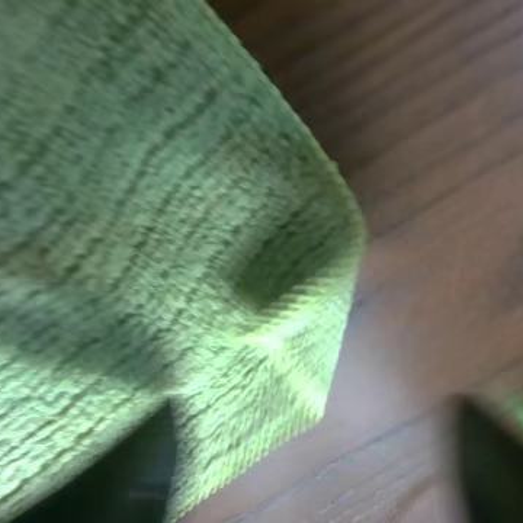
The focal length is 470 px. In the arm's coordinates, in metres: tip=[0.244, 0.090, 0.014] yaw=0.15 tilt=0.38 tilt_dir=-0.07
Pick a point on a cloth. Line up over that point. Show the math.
Cloth: pixel (106, 227)
Spot straight below the gripper: (277, 365)
Error right in the image ~ -0.030 m
Error up in the image ~ 0.041 m
Image right, in the arm's axes = (cos(yaw), sin(yaw)) = (cos(0.15), sin(0.15)) = (0.989, 0.149)
Image up, in the arm's axes = (-sin(yaw), cos(yaw)) = (-0.149, 0.989)
Move = error right * image right + error up * image up = -0.030 * (0.989, 0.149) + 0.041 * (-0.149, 0.989) = (-0.036, 0.036) m
Goal = tip + move = (0.244, 0.090) + (-0.036, 0.036) = (0.208, 0.126) m
Distance to move = sqrt((-0.036)**2 + 0.036**2) = 0.051 m
Already lined up (within 0.02 m)? 0.051 >= 0.02, so no
